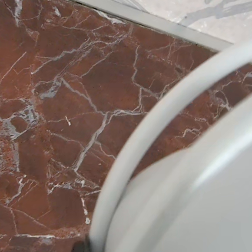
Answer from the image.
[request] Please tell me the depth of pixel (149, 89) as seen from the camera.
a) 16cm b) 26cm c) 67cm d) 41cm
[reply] d)
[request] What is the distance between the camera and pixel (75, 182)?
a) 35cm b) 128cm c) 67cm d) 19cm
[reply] a)
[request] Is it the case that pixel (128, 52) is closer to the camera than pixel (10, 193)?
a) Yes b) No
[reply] b)
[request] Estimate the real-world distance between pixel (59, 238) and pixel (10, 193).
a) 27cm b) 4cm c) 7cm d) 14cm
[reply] c)
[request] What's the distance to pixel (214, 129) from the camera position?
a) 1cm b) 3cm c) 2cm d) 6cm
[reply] d)
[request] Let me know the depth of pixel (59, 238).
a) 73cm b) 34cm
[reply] b)
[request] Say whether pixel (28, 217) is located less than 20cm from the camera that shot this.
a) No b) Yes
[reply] a)
